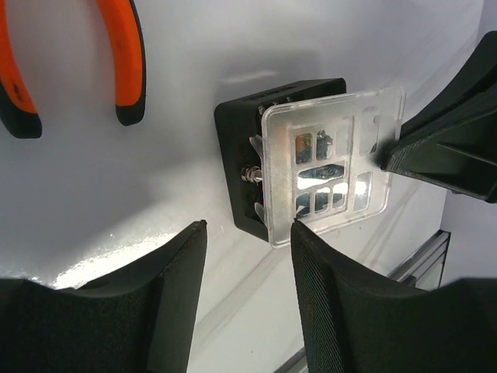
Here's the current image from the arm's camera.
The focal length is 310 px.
Query: distance left right from fingers to the pliers at (19, 116)?
(A) left: 7.1 cm
(B) right: 7.1 cm
Result: A
Query: Please report the distance between the lens and the pliers at (19, 116).
(A) 6.1 cm
(B) 10.1 cm
Result: B
